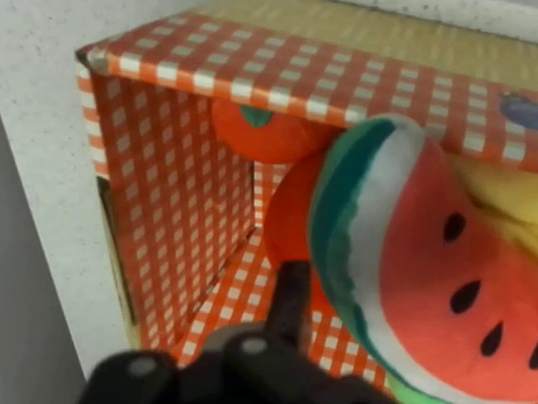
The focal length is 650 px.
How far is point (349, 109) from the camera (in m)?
0.173
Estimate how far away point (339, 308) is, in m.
0.167
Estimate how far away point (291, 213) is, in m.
0.242
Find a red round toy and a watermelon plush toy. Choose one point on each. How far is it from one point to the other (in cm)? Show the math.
Red round toy: pixel (268, 136), depth: about 24.0 cm
Watermelon plush toy: pixel (488, 335), depth: about 17.9 cm
Offset in the image plane: about 9.2 cm
Depth offset = 24.0 - 17.9 = 6.1 cm
Straight-line distance = sqrt(offset in the image plane^2 + depth offset^2) = sqrt(9.2^2 + 6.1^2) = 11.0 cm
